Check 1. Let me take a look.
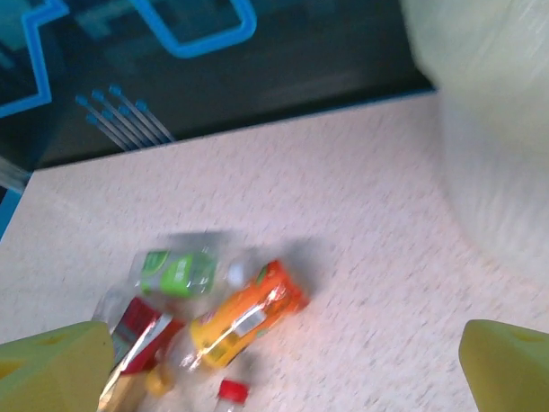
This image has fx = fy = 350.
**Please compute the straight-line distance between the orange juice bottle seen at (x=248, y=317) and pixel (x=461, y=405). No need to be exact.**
Approx. 21 cm.

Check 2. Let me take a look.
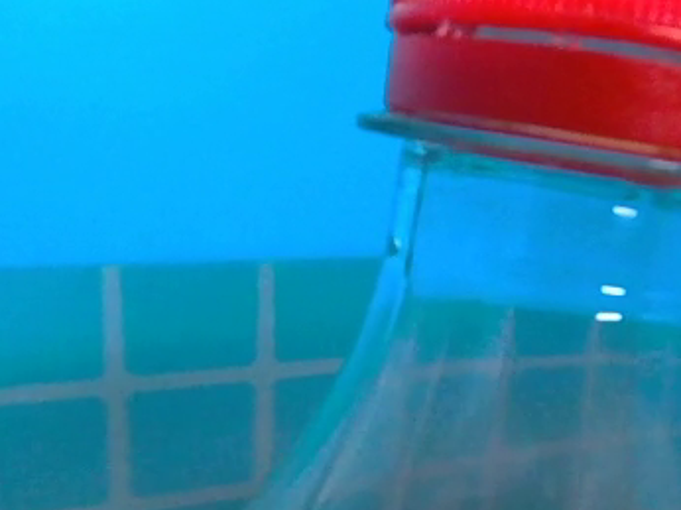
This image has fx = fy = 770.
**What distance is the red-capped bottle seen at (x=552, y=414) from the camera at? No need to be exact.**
Approx. 6 cm.

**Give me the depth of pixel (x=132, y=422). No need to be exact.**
Approx. 20 cm.

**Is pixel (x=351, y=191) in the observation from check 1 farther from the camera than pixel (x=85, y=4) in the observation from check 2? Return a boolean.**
True

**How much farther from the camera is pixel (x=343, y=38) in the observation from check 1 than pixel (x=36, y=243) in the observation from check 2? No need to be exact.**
25 cm.

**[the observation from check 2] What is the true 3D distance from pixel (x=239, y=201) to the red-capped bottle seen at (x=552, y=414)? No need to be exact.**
Approx. 15 cm.

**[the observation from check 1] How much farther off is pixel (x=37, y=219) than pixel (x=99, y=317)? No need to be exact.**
Approx. 25 cm.

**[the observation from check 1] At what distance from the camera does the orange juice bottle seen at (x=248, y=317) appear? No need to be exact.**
Approx. 36 cm.

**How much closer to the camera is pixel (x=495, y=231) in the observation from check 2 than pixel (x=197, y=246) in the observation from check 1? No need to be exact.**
44 cm.

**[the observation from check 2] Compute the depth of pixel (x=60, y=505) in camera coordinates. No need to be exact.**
Approx. 20 cm.

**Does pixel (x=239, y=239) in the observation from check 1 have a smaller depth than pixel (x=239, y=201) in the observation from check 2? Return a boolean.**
False

